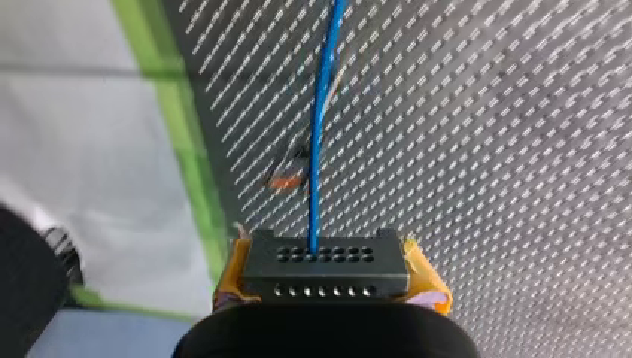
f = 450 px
what depth is the point at (x=228, y=54) at
1) 0.42 metres
2) 0.15 metres
3) 0.25 metres
1
what depth is the black connector at pixel (x=328, y=261) at
1) 0.03 metres
2) 0.11 metres
3) 0.06 metres
4) 0.02 metres
2
what depth is the point at (x=459, y=117) at
1) 0.15 metres
2) 0.25 metres
3) 0.41 metres
4) 0.09 metres
3
what depth is the point at (x=509, y=305) at
1) 0.98 metres
2) 0.54 metres
2
